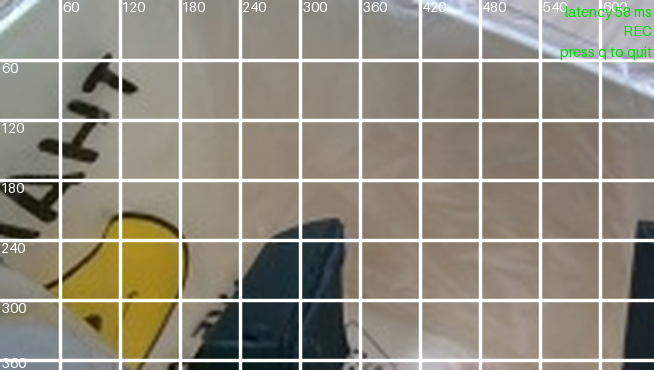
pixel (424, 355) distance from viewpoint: 23.8 cm.
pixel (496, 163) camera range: 15.6 cm.
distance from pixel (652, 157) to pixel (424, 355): 13.2 cm.
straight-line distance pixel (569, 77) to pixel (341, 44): 5.1 cm.
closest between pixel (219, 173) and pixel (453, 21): Pixel (453, 21).
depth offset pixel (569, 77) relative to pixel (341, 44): -3.0 cm.
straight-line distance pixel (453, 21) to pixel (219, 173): 9.1 cm.
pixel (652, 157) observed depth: 12.5 cm.
